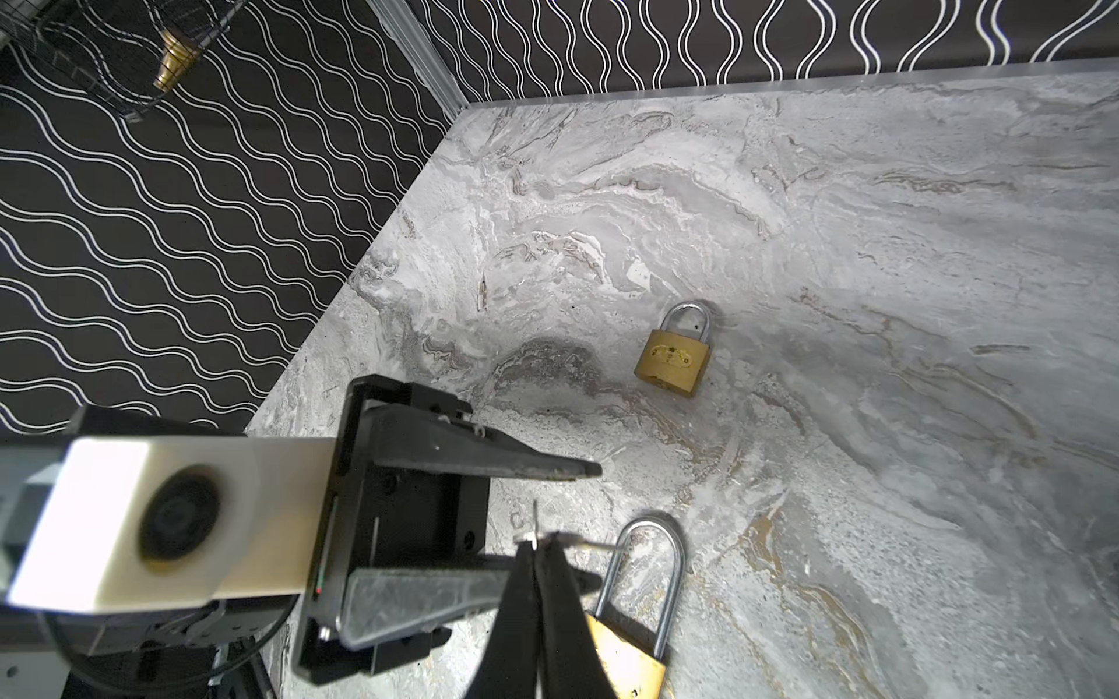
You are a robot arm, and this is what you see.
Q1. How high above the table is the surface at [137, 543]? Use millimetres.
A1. ~260mm.

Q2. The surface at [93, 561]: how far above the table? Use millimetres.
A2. ~266mm.

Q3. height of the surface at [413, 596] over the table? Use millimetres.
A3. ~194mm.

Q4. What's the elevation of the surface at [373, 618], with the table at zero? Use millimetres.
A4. ~197mm.

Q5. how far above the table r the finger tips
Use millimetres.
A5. ~211mm.

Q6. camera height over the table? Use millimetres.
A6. ~305mm.

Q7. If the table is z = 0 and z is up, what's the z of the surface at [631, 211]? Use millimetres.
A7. ~0mm.

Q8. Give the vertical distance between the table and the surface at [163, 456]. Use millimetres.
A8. ~263mm.

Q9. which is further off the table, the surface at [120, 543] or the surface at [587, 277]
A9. The surface at [120, 543].

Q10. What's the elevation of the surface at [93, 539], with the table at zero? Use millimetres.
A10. ~268mm.

